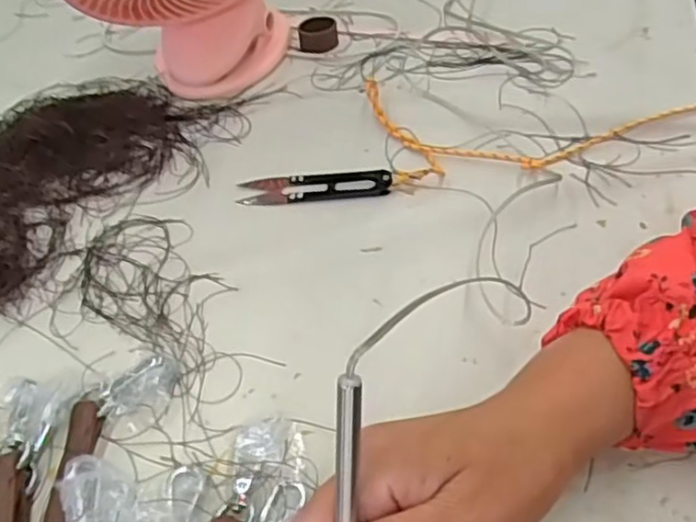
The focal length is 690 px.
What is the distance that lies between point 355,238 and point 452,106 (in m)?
0.129

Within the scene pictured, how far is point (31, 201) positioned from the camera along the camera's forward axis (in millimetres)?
464

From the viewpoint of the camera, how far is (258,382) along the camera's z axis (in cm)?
37.7

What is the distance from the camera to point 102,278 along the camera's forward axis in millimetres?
425

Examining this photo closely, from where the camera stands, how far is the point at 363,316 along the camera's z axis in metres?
0.397

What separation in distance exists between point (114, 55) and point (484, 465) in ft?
1.491

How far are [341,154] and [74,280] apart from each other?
191 millimetres

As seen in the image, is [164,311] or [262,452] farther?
[164,311]

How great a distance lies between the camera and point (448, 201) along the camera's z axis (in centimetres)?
43.5

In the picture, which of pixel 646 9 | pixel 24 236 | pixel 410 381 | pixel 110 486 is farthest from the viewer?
pixel 646 9

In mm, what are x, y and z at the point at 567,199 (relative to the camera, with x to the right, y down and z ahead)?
(137, -38, 430)

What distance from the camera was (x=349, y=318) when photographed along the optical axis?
397mm

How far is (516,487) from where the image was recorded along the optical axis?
0.258 m

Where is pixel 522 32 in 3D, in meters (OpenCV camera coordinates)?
(0.133, -0.173, 0.524)

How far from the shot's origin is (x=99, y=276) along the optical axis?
0.426 metres

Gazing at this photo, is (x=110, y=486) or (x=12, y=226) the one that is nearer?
(x=110, y=486)

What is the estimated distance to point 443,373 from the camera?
37.2cm

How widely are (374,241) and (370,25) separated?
22.2 cm

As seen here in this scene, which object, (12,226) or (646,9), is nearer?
(12,226)

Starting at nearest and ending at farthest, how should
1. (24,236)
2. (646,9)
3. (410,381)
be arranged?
(410,381)
(24,236)
(646,9)

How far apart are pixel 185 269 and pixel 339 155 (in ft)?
0.427

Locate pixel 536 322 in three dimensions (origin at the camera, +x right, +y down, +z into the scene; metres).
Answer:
(0.105, 0.034, 0.385)

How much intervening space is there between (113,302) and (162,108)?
0.169 metres
